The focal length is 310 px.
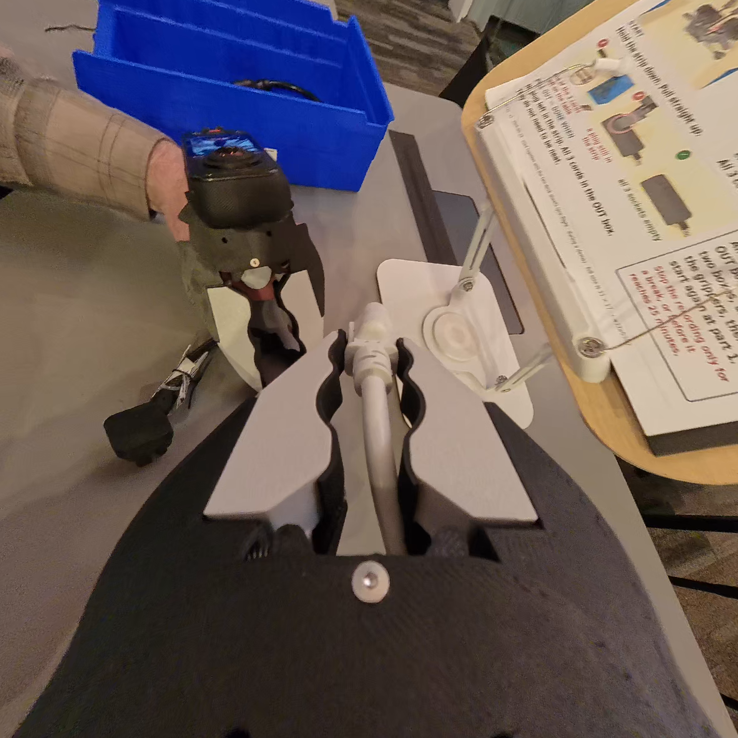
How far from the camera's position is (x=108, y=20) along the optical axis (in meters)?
0.336

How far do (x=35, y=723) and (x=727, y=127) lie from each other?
1.111 feet

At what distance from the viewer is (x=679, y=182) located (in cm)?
18.2

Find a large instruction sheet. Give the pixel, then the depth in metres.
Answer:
(639,207), 0.188 metres

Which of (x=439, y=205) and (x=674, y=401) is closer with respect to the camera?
(x=674, y=401)

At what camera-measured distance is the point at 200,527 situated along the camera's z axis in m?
0.061

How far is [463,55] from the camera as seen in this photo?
3.378m

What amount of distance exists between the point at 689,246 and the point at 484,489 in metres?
0.208

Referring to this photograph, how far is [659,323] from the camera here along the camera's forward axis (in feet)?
0.554

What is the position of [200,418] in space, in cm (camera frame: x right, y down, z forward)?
(-14.2, 4.1, 26.0)

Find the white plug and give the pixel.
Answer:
(371,339)

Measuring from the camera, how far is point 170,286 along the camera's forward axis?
0.298m

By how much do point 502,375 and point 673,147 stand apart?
213 mm

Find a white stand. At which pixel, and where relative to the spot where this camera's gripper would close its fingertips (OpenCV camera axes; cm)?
(531,255), offset (10.3, -5.8, 4.5)

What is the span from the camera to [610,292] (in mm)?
182

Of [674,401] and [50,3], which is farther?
[50,3]

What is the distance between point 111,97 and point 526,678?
0.436 meters

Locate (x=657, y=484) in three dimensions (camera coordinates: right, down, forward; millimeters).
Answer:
(1667, 671, 1792)

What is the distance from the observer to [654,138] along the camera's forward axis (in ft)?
0.636

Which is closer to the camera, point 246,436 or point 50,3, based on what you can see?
point 246,436
